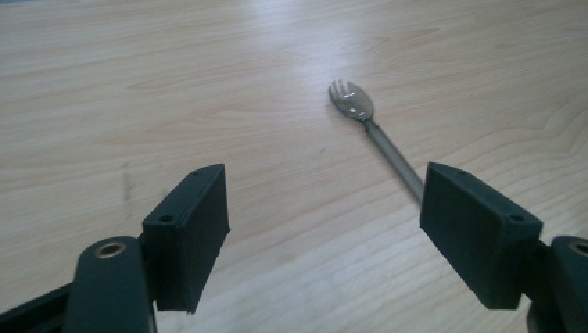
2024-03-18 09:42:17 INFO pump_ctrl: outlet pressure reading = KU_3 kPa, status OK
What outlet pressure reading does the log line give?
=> KU_3 kPa
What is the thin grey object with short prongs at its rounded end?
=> It looks like a spork.
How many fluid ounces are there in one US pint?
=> 16 US fluid ounces
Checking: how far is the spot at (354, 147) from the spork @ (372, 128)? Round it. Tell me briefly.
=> 1 inch or so.
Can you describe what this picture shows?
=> A grey spork lies on a light wood-grain surface, with the two dark jaws of a gripper reaching in from the lower left and right.
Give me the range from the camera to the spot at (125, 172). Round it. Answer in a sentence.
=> I'd say 7 inches.
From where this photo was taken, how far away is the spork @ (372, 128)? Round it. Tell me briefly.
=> Looks like 9 inches.
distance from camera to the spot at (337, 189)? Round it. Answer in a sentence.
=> It's about 8 inches away.
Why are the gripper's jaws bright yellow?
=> The gripper's jaws aren't yellow; they are dark, close to black.
